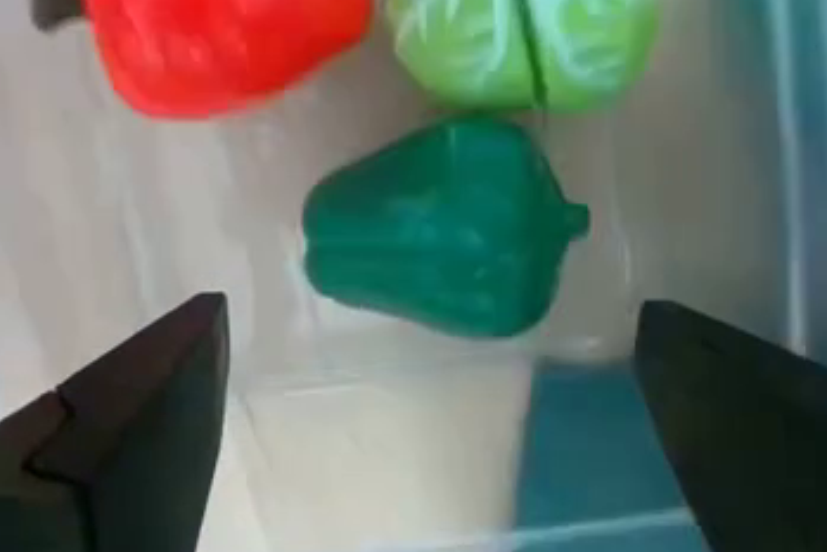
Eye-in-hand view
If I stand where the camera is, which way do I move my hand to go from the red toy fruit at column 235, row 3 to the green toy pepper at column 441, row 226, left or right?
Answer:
right
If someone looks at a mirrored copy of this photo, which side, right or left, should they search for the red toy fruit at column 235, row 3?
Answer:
right
